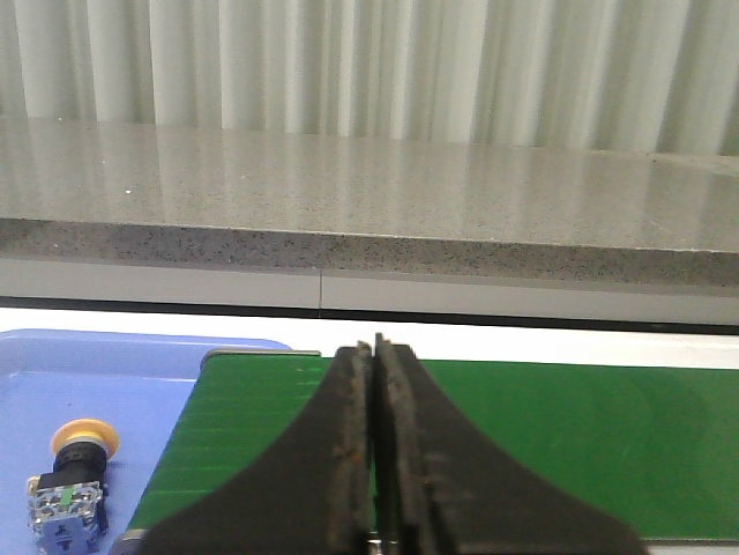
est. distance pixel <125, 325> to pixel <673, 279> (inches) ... 21.9
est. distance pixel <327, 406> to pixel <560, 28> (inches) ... 42.8
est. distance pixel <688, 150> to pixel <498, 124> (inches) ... 14.5
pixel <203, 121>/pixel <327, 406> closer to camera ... pixel <327, 406>
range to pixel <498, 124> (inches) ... 43.3
